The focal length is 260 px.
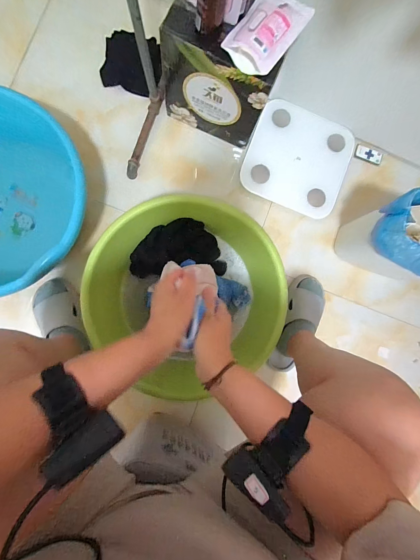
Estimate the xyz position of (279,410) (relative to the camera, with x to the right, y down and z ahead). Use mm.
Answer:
(77, 144, 287)

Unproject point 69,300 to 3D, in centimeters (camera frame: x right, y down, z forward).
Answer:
(-37.3, 5.4, 69.2)

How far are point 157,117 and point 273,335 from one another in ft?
2.193

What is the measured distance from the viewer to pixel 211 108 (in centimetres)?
65.7

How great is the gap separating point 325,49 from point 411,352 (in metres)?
0.885

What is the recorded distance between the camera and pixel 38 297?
0.669 metres

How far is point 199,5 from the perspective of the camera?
458 millimetres

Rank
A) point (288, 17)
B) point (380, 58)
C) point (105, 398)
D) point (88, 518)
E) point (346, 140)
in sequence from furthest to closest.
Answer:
1. point (346, 140)
2. point (380, 58)
3. point (288, 17)
4. point (88, 518)
5. point (105, 398)

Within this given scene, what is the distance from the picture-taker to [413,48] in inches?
23.60

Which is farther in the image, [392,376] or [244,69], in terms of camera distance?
[244,69]

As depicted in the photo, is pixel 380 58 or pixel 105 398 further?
pixel 380 58

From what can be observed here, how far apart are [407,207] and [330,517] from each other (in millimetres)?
540

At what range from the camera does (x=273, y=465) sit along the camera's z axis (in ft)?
0.890

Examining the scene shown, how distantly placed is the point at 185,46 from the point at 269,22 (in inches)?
6.58

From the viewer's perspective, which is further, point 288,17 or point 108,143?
point 108,143

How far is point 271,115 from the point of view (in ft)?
2.481

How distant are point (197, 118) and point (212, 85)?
136 mm

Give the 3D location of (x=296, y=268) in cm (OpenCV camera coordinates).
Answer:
(26.2, -3.6, 78.8)

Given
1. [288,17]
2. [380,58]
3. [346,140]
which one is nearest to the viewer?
[288,17]

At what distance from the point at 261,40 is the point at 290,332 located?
0.646 metres

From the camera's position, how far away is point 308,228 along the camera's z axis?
0.763 metres

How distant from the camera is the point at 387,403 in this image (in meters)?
0.299

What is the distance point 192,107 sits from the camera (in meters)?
0.682
